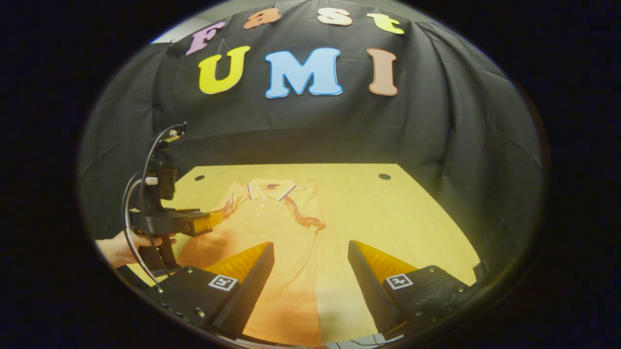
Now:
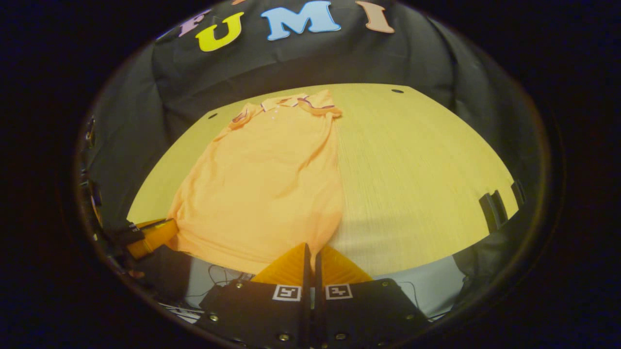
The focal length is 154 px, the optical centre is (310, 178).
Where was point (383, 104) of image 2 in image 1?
[367, 204]
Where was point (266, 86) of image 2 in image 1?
[256, 154]
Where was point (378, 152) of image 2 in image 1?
[350, 274]
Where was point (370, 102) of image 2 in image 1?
[355, 200]
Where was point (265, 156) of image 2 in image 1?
hidden
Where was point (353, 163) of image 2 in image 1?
[327, 286]
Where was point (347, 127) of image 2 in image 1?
[327, 242]
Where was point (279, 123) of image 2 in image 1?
[264, 225]
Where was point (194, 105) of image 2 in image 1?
[184, 154]
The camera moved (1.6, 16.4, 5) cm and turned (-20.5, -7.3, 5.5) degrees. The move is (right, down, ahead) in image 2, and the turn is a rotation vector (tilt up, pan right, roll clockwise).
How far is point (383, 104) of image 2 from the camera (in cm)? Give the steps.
Same point in image 1: (367, 204)
Lens distortion: too large to triangulate
Depth by eye: about 37.6 cm
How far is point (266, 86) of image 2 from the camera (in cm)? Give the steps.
Same point in image 1: (256, 154)
Lens distortion: too large to triangulate
Depth by eye: about 62.6 cm
